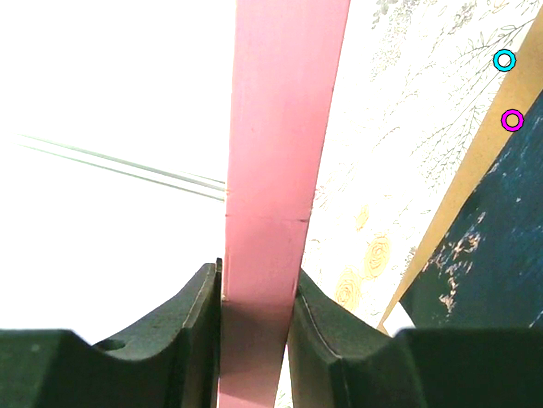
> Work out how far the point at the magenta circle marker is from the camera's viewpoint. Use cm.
I'd say 17.1 centimetres.
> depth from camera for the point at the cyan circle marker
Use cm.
That's 19.3 centimetres.
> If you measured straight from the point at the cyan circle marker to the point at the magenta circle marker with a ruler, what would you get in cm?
Just about 4.1 centimetres.
